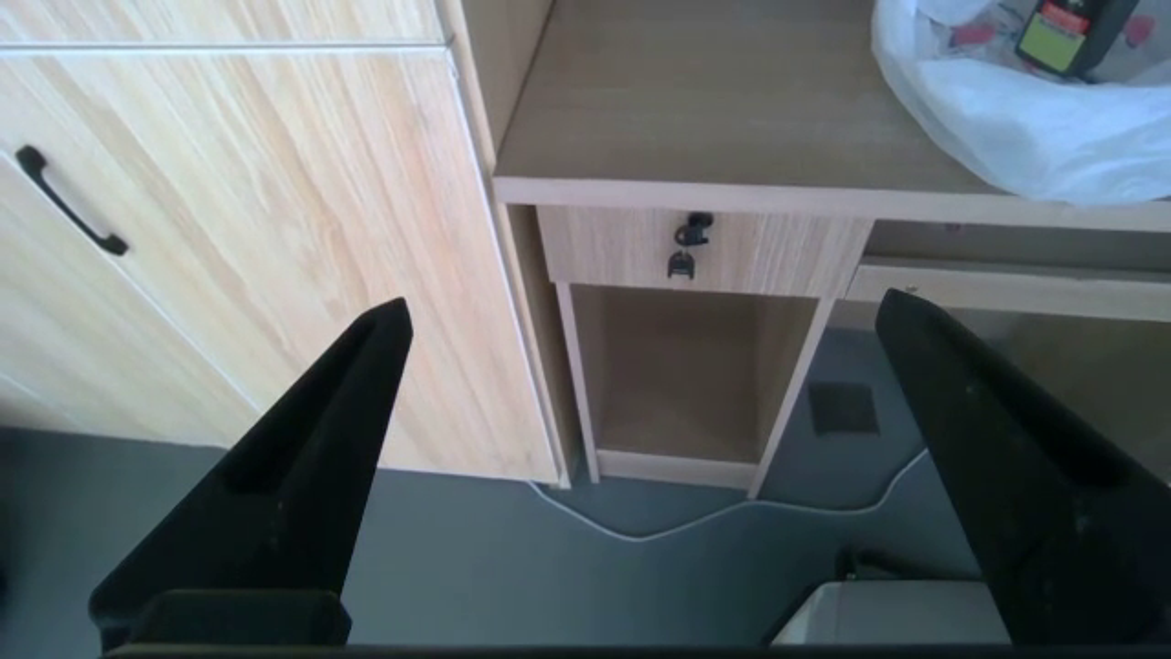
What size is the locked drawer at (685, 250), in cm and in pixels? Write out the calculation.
Actual size ~ 29.7 cm
Edges: (544, 246), (859, 257)
Size in the image = sqrt((859 - 544)**2 + (257 - 246)**2) = 315 px
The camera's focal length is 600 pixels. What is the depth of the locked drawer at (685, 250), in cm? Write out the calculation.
Depth = focal length * actual size / size in the image = 600 * 29.7 / 315 = 56.6 cm
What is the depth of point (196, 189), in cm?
53.9
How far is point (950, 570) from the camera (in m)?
0.973
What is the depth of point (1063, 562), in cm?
8.0
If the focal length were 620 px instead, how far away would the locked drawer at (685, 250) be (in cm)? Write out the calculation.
Depth = focal length * actual size / size in the image = 620 * 29.7 / 315 = 58.5 cm
